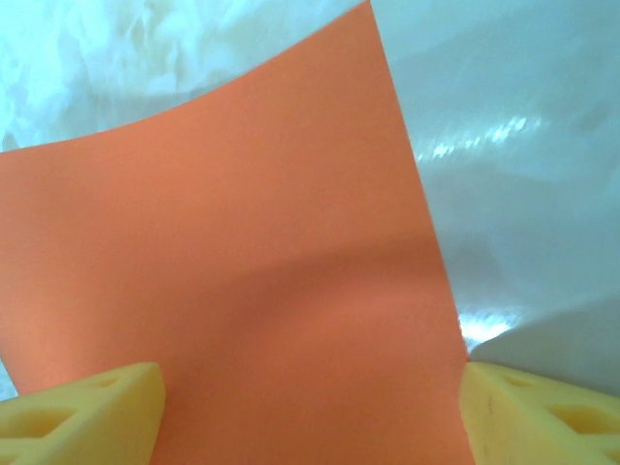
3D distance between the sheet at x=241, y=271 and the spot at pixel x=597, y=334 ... 8.4 cm
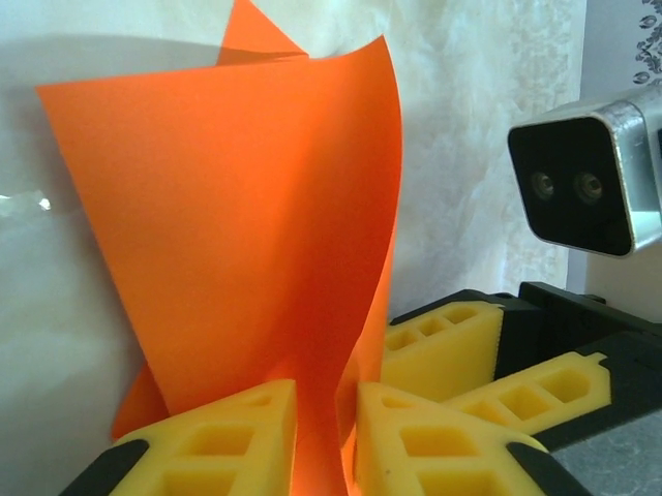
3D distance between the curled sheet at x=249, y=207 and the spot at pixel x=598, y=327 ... 10.0 cm
